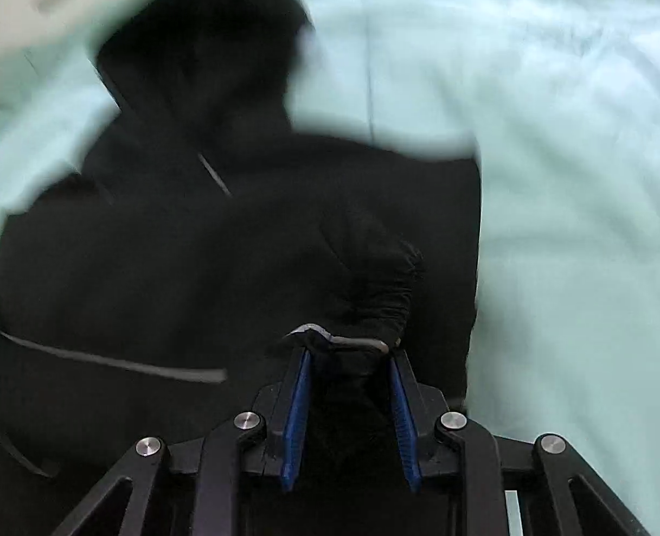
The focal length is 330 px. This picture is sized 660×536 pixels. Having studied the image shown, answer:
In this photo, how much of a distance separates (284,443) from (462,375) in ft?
0.359

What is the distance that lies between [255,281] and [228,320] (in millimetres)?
26

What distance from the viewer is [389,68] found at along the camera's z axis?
25.5 centimetres

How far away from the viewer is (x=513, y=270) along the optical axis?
0.167 m

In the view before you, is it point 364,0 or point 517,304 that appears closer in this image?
point 517,304

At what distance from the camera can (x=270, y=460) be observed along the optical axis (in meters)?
0.070

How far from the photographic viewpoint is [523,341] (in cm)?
15.0

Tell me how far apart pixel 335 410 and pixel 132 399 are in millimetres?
126

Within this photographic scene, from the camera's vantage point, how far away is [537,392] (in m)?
0.137

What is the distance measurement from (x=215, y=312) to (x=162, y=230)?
69 millimetres

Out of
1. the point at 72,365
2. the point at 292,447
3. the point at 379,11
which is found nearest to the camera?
the point at 292,447

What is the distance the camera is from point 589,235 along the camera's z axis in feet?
0.532

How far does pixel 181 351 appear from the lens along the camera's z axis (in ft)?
0.558

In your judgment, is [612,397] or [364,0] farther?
[364,0]

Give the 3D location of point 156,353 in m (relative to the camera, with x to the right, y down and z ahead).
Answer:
(-0.100, 0.048, 0.170)

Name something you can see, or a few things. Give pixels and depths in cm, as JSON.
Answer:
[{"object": "jacket", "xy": [161, 264], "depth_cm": 18.7}]

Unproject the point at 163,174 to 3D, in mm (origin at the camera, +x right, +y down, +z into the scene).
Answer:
(-124, -69, 220)

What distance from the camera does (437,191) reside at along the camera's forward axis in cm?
19.5
